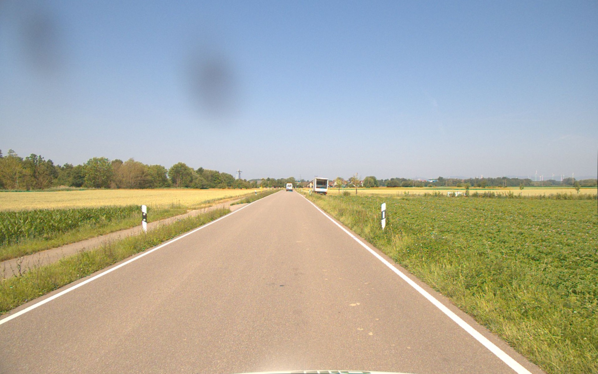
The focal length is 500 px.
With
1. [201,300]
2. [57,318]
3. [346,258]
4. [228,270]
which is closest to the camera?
[57,318]

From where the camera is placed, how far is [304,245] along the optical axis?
1310 centimetres

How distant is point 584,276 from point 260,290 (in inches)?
226

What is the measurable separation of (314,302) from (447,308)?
1713mm

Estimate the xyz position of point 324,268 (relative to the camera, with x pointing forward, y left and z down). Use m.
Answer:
(9.46, -0.38, 1.51)

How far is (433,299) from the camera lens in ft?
22.9

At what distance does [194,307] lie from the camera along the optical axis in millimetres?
6658

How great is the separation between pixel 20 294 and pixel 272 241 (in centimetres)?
741

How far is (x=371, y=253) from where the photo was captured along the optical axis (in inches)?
457

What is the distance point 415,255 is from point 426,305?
3.33 meters

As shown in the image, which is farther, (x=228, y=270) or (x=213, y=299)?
(x=228, y=270)

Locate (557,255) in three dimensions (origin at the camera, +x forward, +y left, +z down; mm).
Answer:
(12643, -6367, 1710)

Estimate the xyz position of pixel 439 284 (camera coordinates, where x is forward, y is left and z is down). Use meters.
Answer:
(7.76, -2.10, 1.48)

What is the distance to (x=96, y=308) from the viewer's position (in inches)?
262

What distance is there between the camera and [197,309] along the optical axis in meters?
6.43

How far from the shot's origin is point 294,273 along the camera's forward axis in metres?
8.78

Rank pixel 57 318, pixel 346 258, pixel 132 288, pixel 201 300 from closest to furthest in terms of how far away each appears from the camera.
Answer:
1. pixel 57 318
2. pixel 201 300
3. pixel 132 288
4. pixel 346 258

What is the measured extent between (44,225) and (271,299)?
594 inches

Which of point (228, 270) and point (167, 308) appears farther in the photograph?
point (228, 270)

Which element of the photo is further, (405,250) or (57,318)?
(405,250)

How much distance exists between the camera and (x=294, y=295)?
7.06m

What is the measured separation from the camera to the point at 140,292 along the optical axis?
24.8ft

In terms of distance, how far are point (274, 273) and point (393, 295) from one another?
7.82 ft
